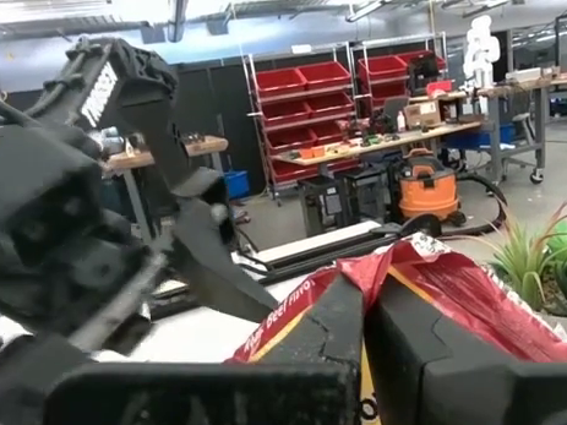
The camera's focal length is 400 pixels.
pixel (461, 147) vs the orange shop vacuum at (430, 190) farther: pixel (461, 147)
pixel (341, 94) vs pixel (343, 202) farther: pixel (341, 94)
pixel (134, 322) vs pixel (9, 150) farther: pixel (134, 322)
